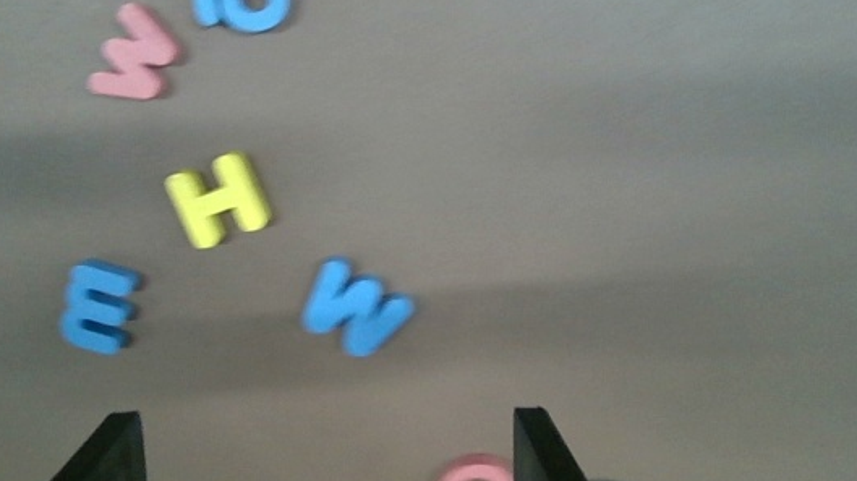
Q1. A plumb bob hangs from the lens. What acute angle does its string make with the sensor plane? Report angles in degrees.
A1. Approx. 72 degrees.

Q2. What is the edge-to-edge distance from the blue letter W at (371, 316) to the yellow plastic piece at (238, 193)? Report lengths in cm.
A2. Approx. 2.7 centimetres.

